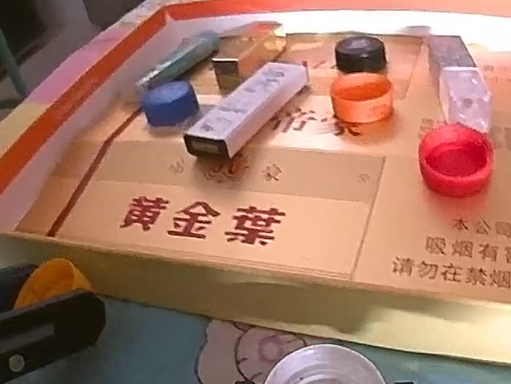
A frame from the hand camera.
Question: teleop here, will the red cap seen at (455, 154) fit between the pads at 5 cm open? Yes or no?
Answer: Yes.

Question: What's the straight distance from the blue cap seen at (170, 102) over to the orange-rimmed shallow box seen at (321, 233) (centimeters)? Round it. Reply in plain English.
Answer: In the real scene, the blue cap seen at (170, 102) and the orange-rimmed shallow box seen at (321, 233) are separated by 12 cm, point to point.

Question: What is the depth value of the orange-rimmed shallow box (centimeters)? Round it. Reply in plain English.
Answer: The camera is separated from the orange-rimmed shallow box by 20 cm.

